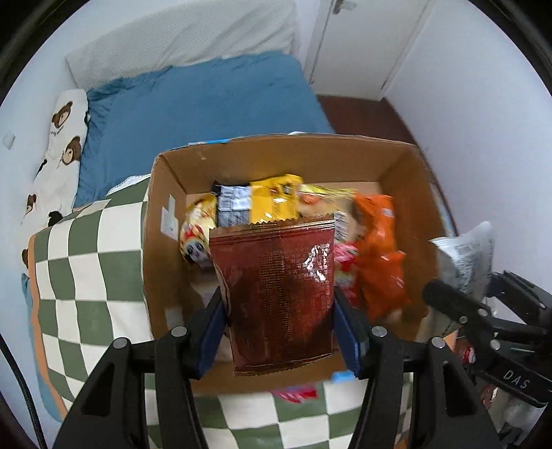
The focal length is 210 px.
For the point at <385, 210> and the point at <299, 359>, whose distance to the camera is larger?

The point at <385, 210>.

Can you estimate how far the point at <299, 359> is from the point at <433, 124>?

71.1 in.

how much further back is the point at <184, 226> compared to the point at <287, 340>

5.7 in.

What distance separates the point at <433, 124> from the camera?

44.9 in.

